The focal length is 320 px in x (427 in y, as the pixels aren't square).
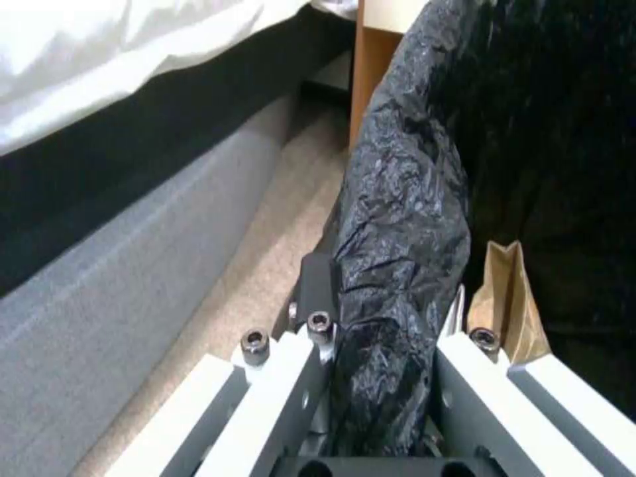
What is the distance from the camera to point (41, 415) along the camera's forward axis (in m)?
0.35

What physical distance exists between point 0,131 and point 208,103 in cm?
26.1

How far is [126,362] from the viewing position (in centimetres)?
43.9

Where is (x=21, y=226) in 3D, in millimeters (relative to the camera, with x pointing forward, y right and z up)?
(313, -292, 10)

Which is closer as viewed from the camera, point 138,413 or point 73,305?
point 73,305

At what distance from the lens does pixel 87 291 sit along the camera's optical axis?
369 mm

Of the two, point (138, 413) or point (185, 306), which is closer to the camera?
point (138, 413)

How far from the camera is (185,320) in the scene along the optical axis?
1.758ft

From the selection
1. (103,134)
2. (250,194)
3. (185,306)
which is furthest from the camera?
(250,194)

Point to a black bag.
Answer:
[397,218]

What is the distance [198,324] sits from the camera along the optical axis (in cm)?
54.7

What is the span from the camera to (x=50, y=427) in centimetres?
36.4

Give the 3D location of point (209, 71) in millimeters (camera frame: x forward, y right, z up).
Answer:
(451, -155, 178)

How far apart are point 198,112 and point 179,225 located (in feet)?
0.42

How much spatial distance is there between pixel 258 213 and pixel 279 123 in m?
0.23

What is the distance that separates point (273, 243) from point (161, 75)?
0.34 m

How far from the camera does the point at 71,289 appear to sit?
35.4 centimetres

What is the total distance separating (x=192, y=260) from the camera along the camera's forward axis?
0.52 m
